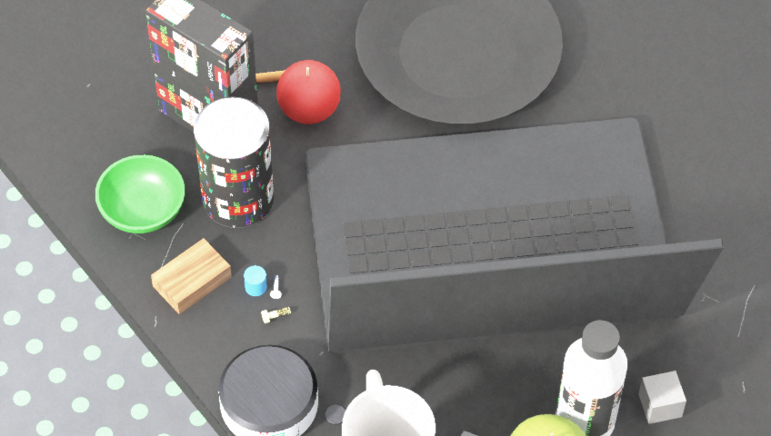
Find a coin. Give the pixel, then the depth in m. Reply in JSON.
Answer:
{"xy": [335, 414], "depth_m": 1.854}

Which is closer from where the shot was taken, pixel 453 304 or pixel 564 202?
pixel 453 304

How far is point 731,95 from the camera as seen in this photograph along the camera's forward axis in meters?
2.044

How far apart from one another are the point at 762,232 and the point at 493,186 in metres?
0.251

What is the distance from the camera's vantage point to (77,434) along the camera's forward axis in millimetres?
2833

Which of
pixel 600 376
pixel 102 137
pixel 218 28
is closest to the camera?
pixel 600 376

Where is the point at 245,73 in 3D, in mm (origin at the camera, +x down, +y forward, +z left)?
(-130, 1919, 126)

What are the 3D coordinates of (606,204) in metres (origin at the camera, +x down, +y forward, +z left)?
(-0.012, 1.960, -0.203)

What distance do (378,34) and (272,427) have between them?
0.444m

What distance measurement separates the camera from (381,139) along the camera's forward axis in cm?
201.3

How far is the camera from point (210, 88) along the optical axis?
1.927 metres

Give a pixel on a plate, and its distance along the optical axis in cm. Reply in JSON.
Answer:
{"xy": [459, 54], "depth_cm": 206.2}

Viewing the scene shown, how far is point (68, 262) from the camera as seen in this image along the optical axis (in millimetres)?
2977

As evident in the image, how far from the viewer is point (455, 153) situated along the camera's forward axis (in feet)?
6.532

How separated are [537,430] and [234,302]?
1.031 feet

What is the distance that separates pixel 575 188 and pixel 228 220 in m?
0.321

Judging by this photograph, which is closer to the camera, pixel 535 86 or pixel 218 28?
pixel 218 28

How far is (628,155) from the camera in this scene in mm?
1991

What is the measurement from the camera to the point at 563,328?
1.898 metres
